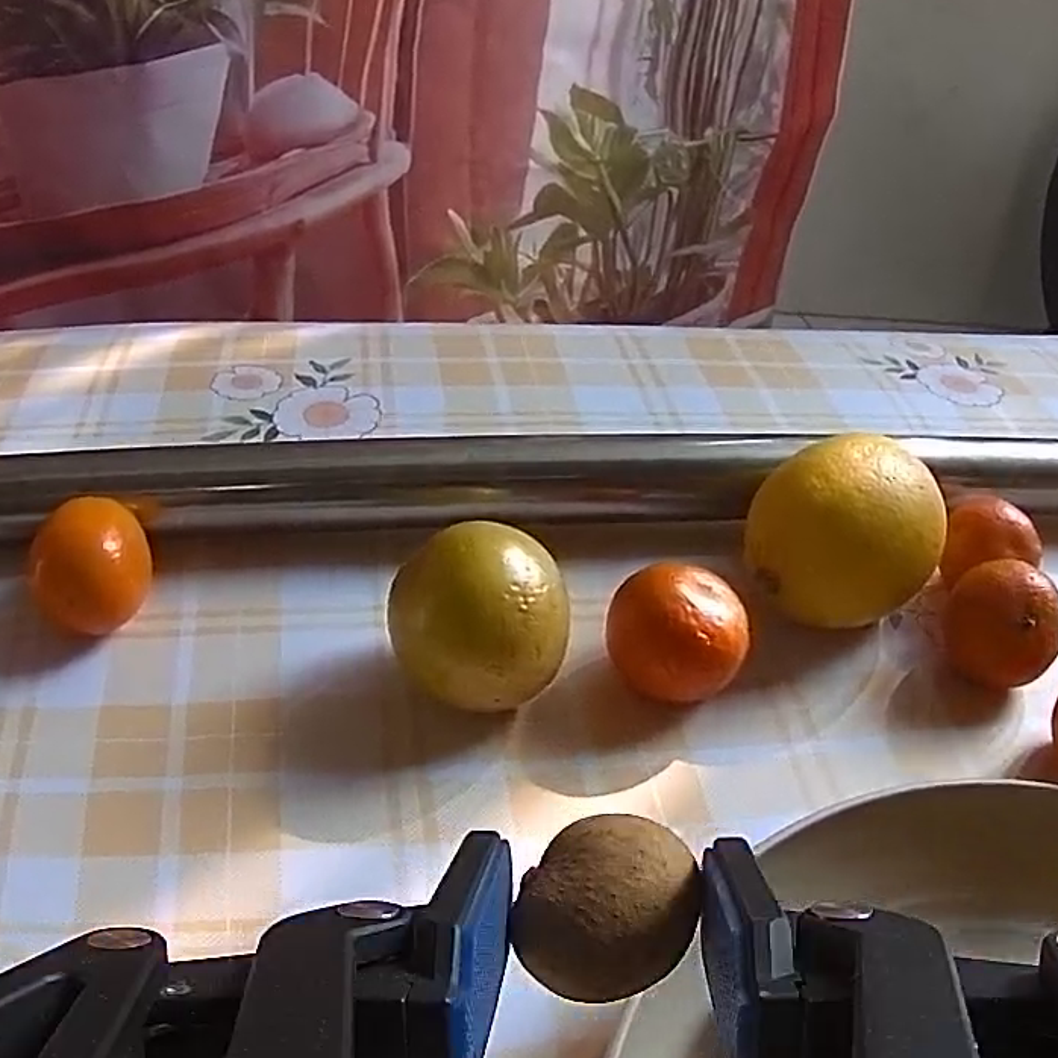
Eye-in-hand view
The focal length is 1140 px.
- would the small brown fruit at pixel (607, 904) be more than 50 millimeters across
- No
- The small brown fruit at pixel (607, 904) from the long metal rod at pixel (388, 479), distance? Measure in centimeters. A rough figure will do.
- 22 centimeters
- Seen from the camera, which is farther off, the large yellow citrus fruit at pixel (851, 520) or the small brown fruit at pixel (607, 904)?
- The large yellow citrus fruit
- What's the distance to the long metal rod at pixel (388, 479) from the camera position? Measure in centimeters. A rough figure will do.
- 33 centimeters
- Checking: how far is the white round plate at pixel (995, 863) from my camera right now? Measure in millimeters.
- 260 millimeters
